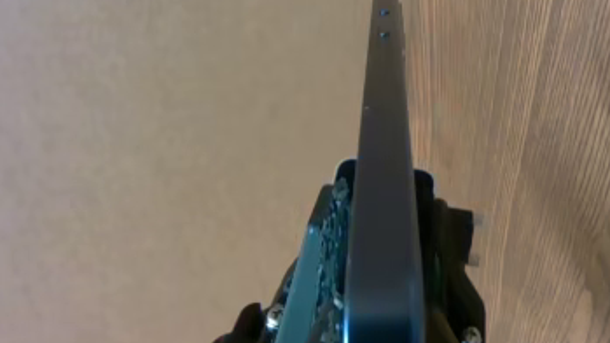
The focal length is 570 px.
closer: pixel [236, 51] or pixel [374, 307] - pixel [374, 307]
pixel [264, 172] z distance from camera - 56.0 cm
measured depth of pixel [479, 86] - 47.1 cm
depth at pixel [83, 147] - 46.6 cm
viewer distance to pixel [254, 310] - 22.0 cm
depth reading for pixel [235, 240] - 59.0 cm
